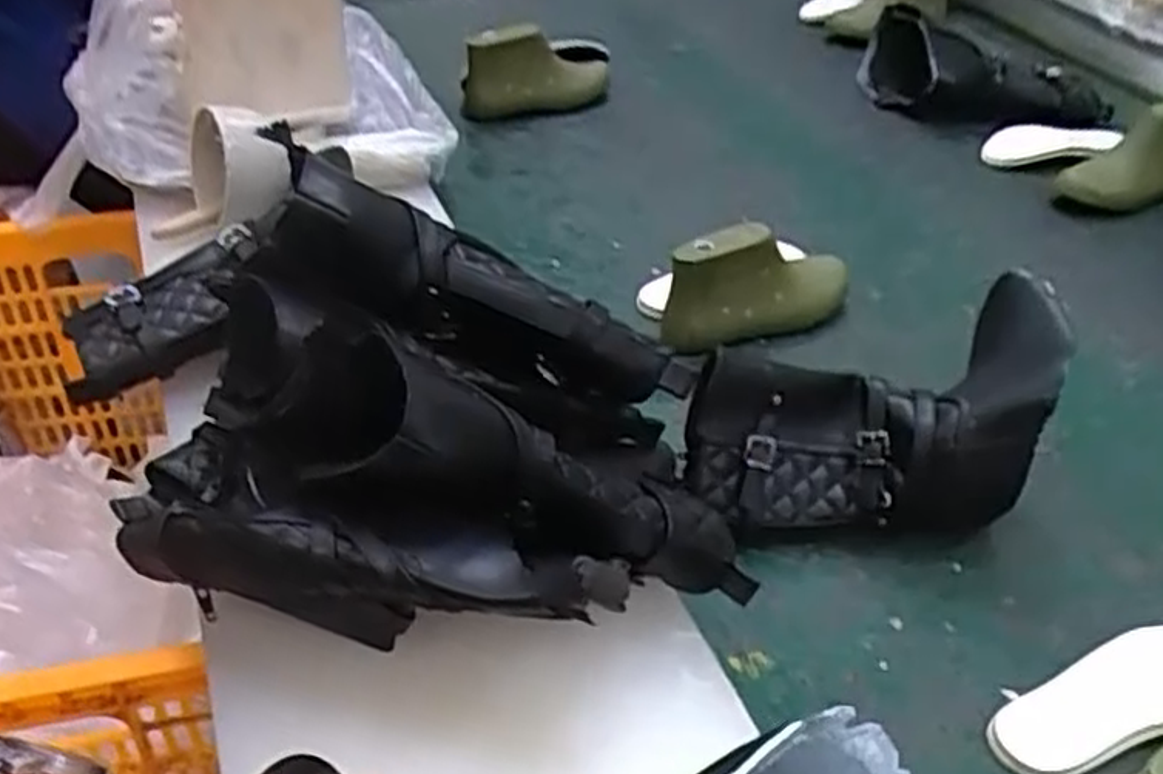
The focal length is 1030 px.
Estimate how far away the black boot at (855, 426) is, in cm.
62.7
